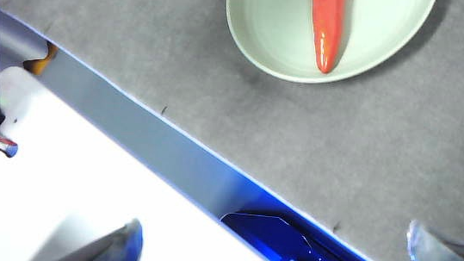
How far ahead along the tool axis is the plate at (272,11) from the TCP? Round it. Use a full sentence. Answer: To be level with the plate at (272,11), the gripper must still advance 31 cm.
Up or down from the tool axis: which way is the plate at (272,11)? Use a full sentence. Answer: For pointing at the plate at (272,11), the required vertical shift in gripper coordinates is up.
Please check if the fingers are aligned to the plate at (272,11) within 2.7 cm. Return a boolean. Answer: false
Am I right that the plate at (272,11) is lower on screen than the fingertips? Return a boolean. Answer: False.
